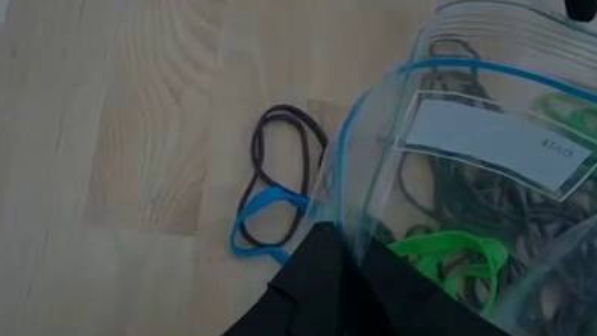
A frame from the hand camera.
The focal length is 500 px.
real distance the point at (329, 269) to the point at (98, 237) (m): 0.131
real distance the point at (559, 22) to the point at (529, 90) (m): 0.056
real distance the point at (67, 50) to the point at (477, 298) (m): 0.204
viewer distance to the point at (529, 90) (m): 0.265
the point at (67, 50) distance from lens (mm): 198
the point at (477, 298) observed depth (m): 0.220
